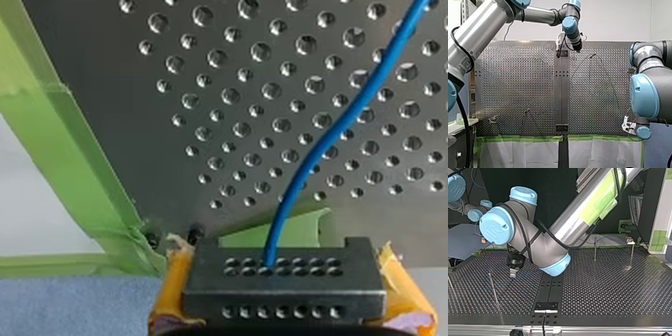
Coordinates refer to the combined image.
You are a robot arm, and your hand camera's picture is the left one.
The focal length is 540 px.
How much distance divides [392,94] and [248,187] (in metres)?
0.095

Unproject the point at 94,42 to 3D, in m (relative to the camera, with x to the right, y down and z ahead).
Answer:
(-0.057, -0.056, 0.254)

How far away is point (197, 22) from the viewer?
237mm

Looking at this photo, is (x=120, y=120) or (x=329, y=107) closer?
(x=329, y=107)

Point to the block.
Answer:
(286,279)

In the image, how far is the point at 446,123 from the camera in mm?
247

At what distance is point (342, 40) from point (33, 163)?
0.189 metres

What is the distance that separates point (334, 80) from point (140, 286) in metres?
0.234

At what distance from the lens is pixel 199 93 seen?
0.858 feet

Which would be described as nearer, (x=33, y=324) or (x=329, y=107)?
(x=329, y=107)

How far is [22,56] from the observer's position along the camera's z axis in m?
0.268

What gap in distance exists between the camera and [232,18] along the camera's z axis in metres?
0.232

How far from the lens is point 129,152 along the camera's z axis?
29.8 cm

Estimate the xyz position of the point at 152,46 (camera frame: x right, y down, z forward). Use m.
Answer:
(-0.031, -0.054, 0.250)

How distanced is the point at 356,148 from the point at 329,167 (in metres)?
0.018

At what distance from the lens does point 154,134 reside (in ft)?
0.935

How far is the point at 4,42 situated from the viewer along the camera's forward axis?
0.265 m

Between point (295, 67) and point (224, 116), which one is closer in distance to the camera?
point (295, 67)
